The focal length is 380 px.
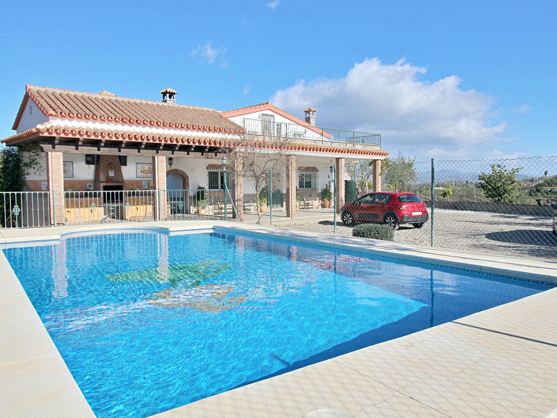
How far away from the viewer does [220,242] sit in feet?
37.1

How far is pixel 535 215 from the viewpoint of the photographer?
19.2 meters

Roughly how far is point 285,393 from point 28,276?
6900 mm

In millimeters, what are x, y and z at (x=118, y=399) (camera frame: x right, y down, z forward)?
(-1336, 1595, 3246)

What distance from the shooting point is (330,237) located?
33.4 feet

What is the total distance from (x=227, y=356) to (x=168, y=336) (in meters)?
0.90

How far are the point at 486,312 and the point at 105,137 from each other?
1384 cm

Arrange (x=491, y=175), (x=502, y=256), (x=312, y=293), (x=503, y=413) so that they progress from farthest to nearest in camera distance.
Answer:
(x=491, y=175) → (x=502, y=256) → (x=312, y=293) → (x=503, y=413)

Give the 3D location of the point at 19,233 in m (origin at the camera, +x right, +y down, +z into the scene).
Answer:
(-7.83, 0.73, 11.83)

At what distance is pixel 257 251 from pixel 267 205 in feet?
39.2

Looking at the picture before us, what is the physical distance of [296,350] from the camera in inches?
163

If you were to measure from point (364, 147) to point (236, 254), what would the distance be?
16.0 m

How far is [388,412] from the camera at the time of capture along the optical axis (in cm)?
223

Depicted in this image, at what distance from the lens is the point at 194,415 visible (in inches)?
88.9

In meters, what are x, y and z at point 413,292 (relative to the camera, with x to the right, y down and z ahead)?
(2.14, 1.32, 6.00)

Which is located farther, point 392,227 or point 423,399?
point 392,227

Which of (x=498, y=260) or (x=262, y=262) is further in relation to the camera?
(x=262, y=262)

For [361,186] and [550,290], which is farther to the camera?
[361,186]

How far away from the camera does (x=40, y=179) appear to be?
17.0 m

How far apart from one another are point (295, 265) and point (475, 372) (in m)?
5.43

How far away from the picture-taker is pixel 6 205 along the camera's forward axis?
17.0 meters

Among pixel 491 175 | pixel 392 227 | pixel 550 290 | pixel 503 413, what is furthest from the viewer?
pixel 491 175

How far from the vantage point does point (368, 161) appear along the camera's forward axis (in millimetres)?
28745
